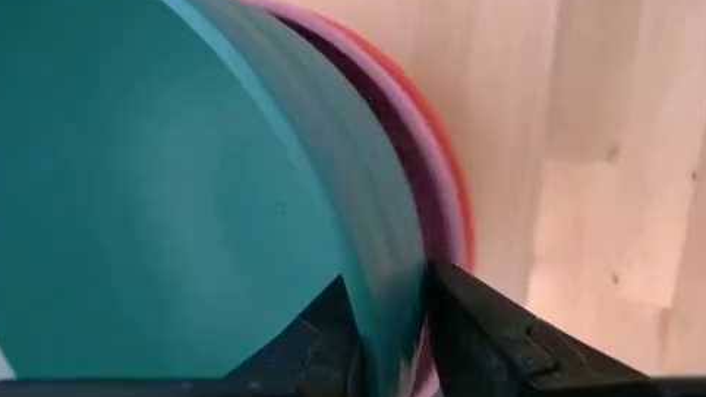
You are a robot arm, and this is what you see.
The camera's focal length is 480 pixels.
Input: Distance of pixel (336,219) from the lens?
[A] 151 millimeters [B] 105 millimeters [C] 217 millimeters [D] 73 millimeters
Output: [D]
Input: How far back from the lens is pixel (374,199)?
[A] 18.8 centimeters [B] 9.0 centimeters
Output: [B]
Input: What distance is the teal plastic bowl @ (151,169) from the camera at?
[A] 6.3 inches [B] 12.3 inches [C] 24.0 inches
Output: [A]
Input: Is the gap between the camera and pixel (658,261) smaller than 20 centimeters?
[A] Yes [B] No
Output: [B]
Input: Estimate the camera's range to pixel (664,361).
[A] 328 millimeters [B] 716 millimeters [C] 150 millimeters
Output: [A]
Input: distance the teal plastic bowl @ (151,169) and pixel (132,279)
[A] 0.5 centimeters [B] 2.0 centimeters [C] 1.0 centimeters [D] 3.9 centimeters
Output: [D]
